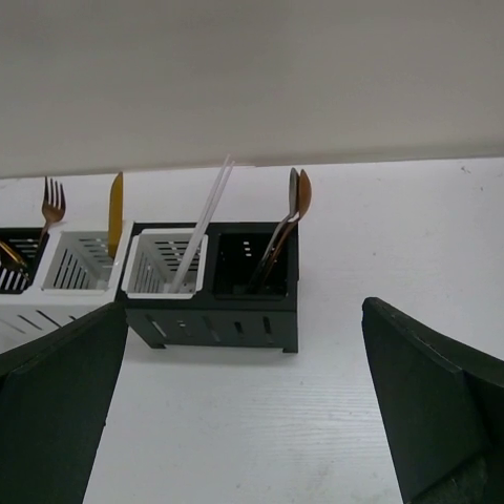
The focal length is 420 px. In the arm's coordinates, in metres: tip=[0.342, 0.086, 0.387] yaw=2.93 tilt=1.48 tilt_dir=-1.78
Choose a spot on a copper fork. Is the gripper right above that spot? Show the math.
Copper fork: pixel (54, 193)
Going straight down, the gripper lands at: (289, 462)
Offset right in the image ≈ -0.238 m
Offset up in the image ≈ 0.246 m
Image right, in the arm's axes = (cos(yaw), sin(yaw)) = (cos(2.93), sin(2.93)) = (-0.978, 0.210)
Image up, in the arm's axes = (-sin(yaw), cos(yaw)) = (-0.210, -0.978)
Move = offset right × image right + offset up × image up = -0.238 × (-0.978, 0.210) + 0.246 × (-0.210, -0.978) = (0.181, -0.291) m
Target = tip + move = (0.342, 0.086) + (0.181, -0.291) = (0.523, -0.205) m
Distance to move = √(0.181² + (-0.291)²) = 0.343 m
Lined up (within 0.02 m)? 0.343 ≥ 0.02, so no
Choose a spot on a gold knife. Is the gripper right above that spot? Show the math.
Gold knife: pixel (117, 188)
Going straight down, the gripper lands at: (289, 462)
Offset right in the image ≈ -0.164 m
Offset up in the image ≈ 0.243 m
Image right, in the arm's axes = (cos(yaw), sin(yaw)) = (cos(2.93), sin(2.93)) = (-0.978, 0.210)
Image up, in the arm's axes = (-sin(yaw), cos(yaw)) = (-0.210, -0.978)
Move = offset right × image right + offset up × image up = -0.164 × (-0.978, 0.210) + 0.243 × (-0.210, -0.978) = (0.109, -0.272) m
Target = tip + move = (0.342, 0.086) + (0.109, -0.272) = (0.451, -0.186) m
Distance to move = √(0.109² + (-0.272)²) = 0.293 m
Lined up (within 0.02 m)? 0.293 ≥ 0.02, so no
